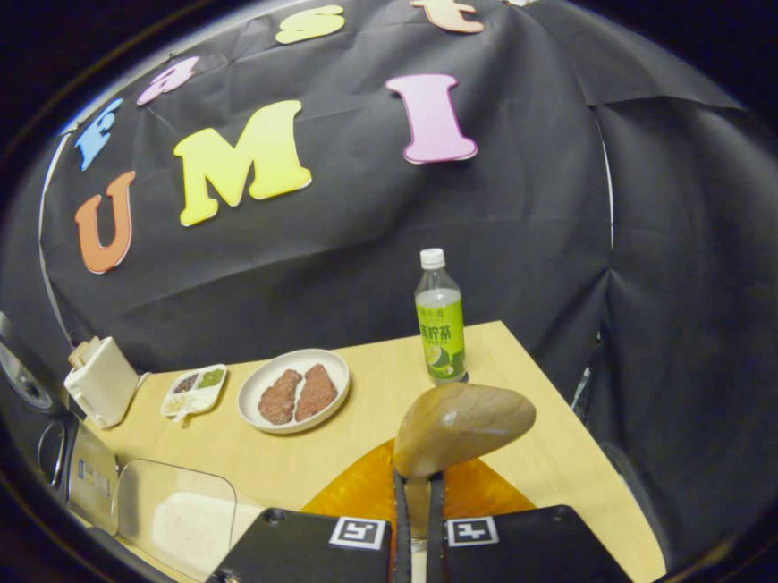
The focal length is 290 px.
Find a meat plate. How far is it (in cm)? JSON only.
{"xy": [298, 360], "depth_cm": 50.9}
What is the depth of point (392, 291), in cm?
67.6
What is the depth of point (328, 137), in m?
0.496
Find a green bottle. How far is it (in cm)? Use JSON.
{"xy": [436, 291], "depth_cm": 35.1}
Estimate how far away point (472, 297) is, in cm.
69.0
